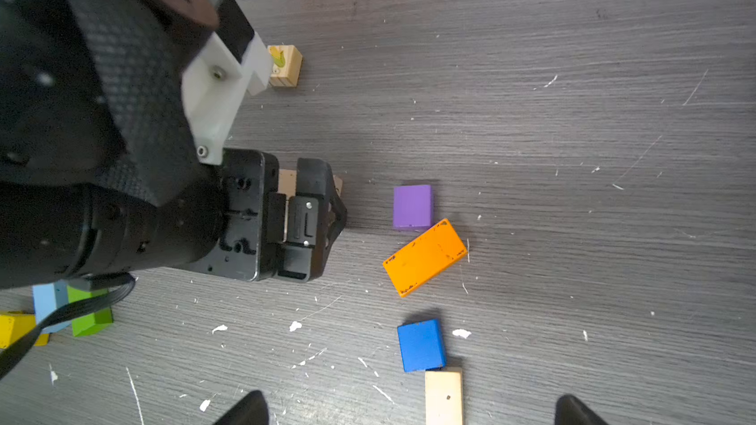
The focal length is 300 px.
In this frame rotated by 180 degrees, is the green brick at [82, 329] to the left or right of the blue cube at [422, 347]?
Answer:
right
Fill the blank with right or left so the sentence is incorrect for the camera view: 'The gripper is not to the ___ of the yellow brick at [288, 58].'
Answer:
right
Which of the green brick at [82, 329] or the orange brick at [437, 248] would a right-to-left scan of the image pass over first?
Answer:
the orange brick
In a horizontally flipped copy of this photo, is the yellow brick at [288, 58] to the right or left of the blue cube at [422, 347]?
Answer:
right
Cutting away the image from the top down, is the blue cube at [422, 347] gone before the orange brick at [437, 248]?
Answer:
no
